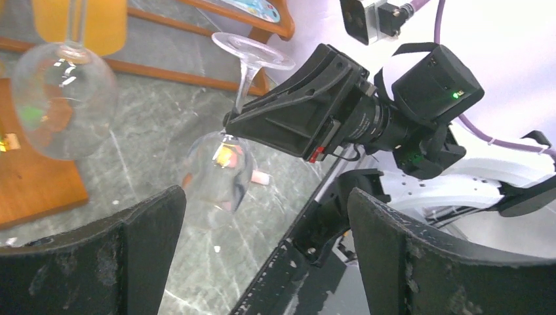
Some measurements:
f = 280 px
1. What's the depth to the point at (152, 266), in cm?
Roughly 11.0 cm from the viewpoint.
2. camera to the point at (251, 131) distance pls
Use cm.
That's 25.7 cm.
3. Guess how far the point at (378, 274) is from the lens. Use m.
Estimated at 0.104 m.
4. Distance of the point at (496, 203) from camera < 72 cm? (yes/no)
yes
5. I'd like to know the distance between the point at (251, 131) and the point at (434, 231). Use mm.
roughly 188 mm
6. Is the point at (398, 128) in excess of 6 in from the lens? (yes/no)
yes
